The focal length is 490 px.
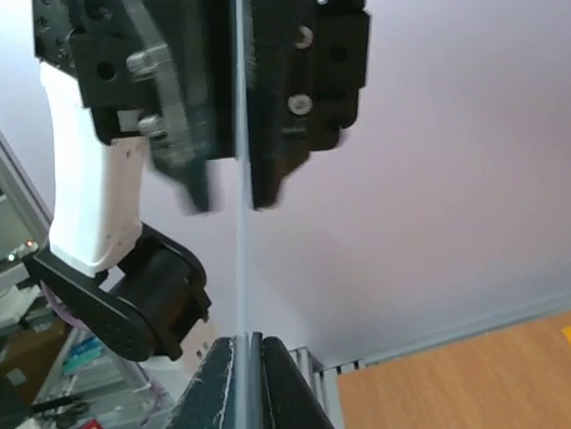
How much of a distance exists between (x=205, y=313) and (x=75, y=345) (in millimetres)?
824

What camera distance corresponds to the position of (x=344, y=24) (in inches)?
6.91

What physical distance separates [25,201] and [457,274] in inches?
26.79

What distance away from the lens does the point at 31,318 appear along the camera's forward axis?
4.248 feet

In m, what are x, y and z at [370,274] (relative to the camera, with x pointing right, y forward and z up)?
(0.134, 0.802, -0.095)

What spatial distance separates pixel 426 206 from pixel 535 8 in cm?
29.6

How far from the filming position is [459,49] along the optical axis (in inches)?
25.48

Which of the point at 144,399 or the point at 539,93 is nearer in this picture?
the point at 539,93

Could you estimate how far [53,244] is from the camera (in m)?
0.389

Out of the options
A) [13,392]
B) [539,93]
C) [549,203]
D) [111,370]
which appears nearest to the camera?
[539,93]

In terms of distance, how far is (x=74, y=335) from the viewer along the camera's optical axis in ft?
3.829

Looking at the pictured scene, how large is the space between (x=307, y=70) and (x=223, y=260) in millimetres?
641

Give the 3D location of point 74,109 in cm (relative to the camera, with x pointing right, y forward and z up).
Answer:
(-13.3, 29.5, 6.6)

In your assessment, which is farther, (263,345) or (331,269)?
(331,269)

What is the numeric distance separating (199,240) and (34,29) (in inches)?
20.52

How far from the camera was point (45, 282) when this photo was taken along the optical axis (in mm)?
401

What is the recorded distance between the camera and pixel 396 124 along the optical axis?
2.263 feet

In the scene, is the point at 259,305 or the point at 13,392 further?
the point at 13,392

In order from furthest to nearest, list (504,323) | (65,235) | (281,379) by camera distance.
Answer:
(504,323) → (65,235) → (281,379)

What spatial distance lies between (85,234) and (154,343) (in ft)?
0.343

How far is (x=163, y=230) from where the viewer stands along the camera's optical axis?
2.475ft

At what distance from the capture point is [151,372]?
0.444m

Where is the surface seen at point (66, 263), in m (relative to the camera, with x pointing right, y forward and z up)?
(-0.179, 0.391, -0.040)
